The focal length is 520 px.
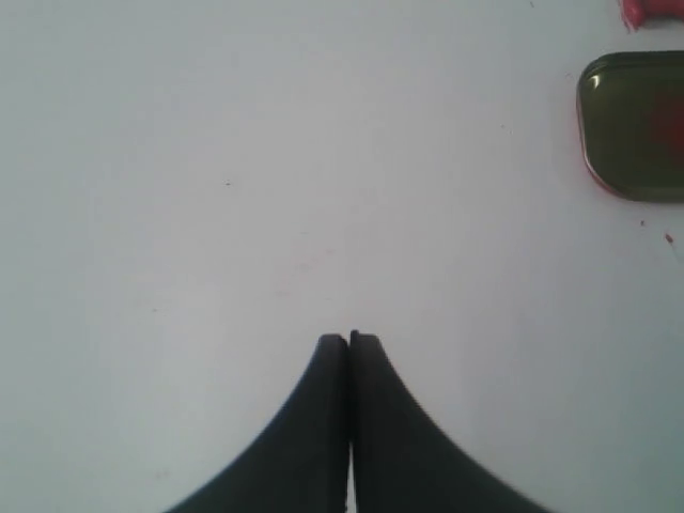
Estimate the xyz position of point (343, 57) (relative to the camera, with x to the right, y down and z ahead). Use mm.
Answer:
(1, -104, 312)

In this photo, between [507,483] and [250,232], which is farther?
[250,232]

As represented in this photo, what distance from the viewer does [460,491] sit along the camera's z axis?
0.062 m

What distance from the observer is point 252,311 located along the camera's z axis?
0.883 ft

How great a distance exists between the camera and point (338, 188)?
0.287 meters

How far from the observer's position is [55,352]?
267 millimetres

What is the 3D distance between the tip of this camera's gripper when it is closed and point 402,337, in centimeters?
14.7

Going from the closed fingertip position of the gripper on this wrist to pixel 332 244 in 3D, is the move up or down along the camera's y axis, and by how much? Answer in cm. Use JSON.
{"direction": "up", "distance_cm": 2.6}

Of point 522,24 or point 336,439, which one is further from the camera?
point 522,24

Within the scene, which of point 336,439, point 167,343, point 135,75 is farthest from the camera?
point 135,75

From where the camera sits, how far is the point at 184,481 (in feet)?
0.812

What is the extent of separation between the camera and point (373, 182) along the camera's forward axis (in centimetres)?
28.7

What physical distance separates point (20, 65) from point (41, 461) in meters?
0.225

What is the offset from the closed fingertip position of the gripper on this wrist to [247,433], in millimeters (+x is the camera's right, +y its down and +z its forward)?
(-46, 64, 133)

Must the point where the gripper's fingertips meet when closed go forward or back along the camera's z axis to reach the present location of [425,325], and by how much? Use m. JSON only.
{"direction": "forward", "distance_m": 0.144}

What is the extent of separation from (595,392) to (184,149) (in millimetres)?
247

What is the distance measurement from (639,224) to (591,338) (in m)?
0.066

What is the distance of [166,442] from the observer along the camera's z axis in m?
0.253

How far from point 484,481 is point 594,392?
0.217 metres

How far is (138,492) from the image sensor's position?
0.810 ft

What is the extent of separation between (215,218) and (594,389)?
8.18 inches

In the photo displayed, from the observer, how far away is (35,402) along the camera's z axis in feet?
0.855

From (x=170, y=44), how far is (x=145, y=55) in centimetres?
1.6

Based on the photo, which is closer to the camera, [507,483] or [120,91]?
[507,483]

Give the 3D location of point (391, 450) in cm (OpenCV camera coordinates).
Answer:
(0.7, 3.0, 7.2)

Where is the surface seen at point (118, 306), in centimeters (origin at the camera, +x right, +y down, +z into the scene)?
(-11.5, 3.8, 27.3)

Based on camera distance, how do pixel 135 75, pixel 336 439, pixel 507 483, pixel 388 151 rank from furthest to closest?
pixel 135 75 → pixel 388 151 → pixel 507 483 → pixel 336 439
